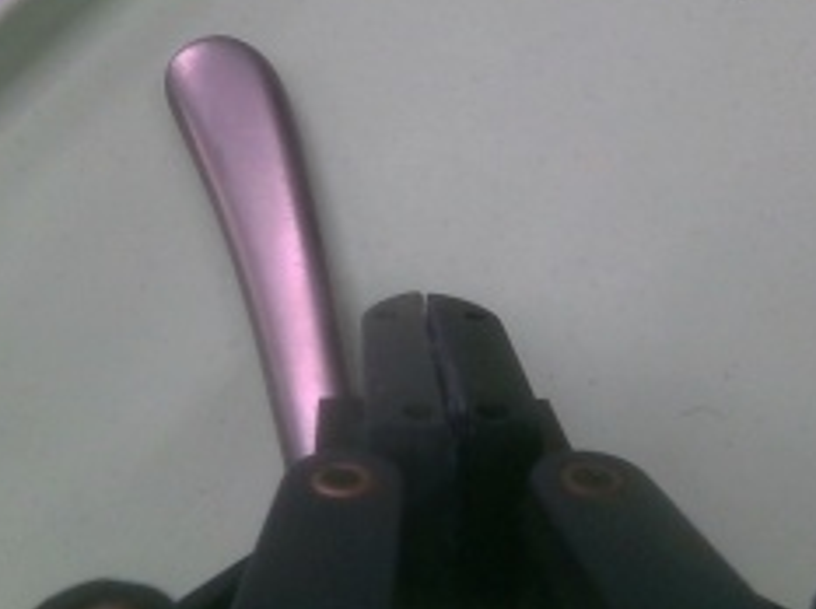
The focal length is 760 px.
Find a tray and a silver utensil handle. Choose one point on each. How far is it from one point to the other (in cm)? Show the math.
Tray: at (691, 120), depth ≈ 12.7 cm
Silver utensil handle: at (229, 103), depth ≈ 12.8 cm
Gap across the image ≈ 7.8 cm
Depth gap = 12.8 − 12.7 = 0.1 cm
Total distance = √(gap across the image² + depth gap²) = √(7.8² + 0.1²) = 7.8 cm
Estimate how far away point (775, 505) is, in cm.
10.9
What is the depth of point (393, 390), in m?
0.078
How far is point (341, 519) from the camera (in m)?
0.063
